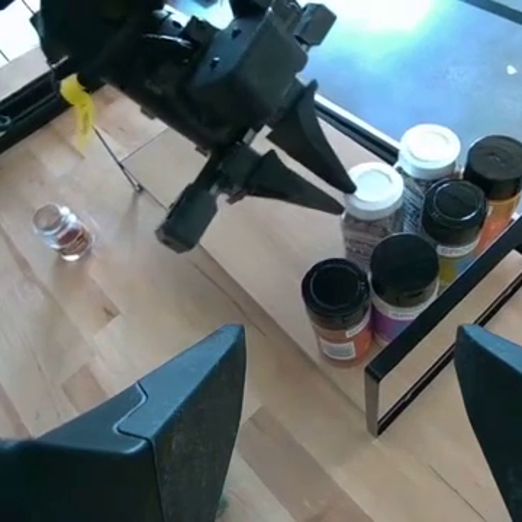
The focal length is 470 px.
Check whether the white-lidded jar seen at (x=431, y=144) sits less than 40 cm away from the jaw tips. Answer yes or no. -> Yes
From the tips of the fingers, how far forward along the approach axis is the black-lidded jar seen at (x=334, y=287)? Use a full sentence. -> Looking down the gripper's axis, the fingertips are behind the black-lidded jar seen at (x=334, y=287) by 186 mm.
